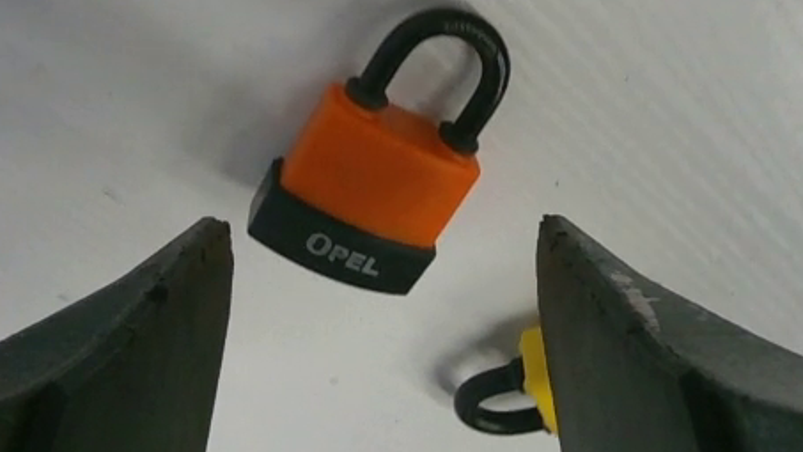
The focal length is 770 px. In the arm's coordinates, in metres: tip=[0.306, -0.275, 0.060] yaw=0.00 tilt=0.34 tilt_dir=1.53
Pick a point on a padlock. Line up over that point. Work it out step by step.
Padlock: at (357, 201)
Where the gripper would land: (382, 136)
Gap right in the image ≈ -0.006 m
Gap up in the image ≈ -0.016 m
Image right, in the arm's axes = (cos(yaw), sin(yaw)) = (cos(0.00), sin(0.00)) = (1.000, 0.000)
Image up, in the arm's axes = (-sin(yaw), cos(yaw)) = (0.000, 1.000)
Move = gap right · image right + gap up · image up = -0.006 · (1.000, 0.000) + (-0.016) · (0.000, 1.000) = (-0.006, -0.016) m
New position = tip + move = (0.306, -0.275) + (-0.006, -0.016) = (0.300, -0.291) m
Distance to move = √((-0.006)² + (-0.016)²) = 0.017 m
Already lined up (within 0.02 m)? 0.017 < 0.02, so yes
